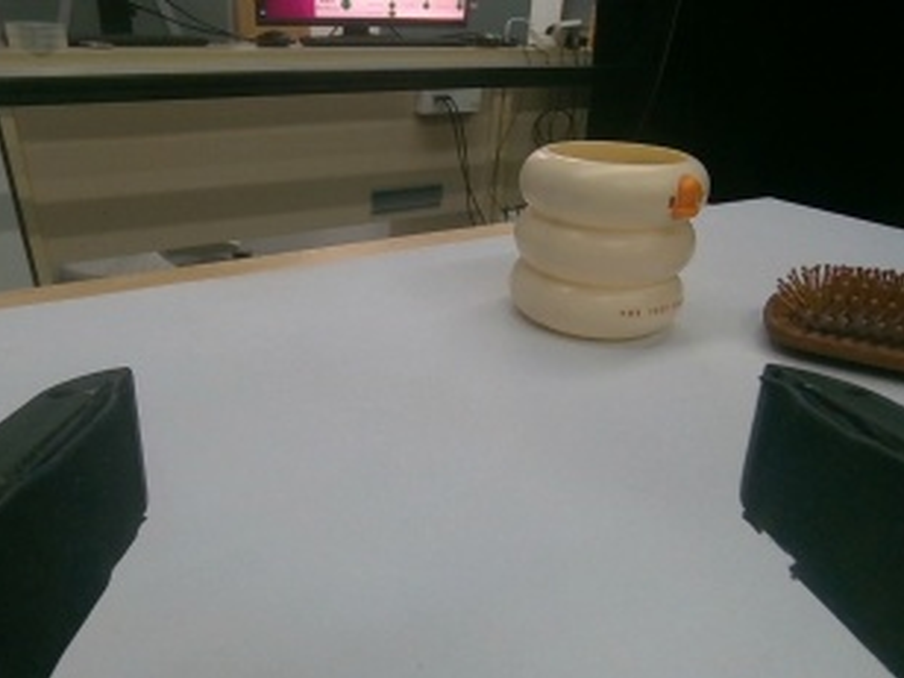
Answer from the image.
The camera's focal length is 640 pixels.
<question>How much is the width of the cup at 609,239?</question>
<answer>10.0 cm</answer>
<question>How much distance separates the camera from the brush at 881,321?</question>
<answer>34.4 cm</answer>
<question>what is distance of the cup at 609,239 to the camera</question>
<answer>34.1 cm</answer>
